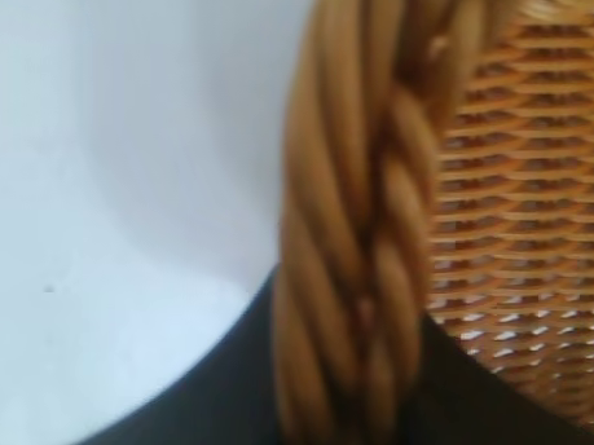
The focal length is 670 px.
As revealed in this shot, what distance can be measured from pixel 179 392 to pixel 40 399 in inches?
5.67

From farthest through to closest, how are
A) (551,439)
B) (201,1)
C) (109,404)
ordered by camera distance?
1. (109,404)
2. (201,1)
3. (551,439)

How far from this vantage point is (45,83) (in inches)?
6.72

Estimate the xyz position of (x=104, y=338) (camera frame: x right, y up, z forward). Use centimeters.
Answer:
(-5.6, -3.3, 20.3)

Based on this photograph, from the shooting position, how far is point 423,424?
0.227 feet

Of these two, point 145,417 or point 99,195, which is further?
point 99,195

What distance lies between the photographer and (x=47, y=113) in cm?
17.4

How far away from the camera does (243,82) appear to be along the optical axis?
0.183 metres

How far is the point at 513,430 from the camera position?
0.216 ft

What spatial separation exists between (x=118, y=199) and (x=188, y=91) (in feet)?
0.117

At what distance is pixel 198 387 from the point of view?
7.9 cm

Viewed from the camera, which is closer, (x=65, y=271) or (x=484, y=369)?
(x=484, y=369)

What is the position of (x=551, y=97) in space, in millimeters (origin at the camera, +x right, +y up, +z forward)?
(59, 29, 150)

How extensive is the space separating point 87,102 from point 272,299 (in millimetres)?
97

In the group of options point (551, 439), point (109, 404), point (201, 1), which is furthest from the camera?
point (109, 404)

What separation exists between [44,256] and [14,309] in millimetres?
18

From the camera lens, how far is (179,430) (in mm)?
69

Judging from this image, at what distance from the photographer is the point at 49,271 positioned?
0.191 m

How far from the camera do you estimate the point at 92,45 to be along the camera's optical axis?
0.557ft

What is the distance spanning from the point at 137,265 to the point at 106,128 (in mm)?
41

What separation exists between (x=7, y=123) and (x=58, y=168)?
0.055 ft

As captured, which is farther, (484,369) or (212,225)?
(212,225)

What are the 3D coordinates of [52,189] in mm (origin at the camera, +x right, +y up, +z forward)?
(-64, 9, 182)
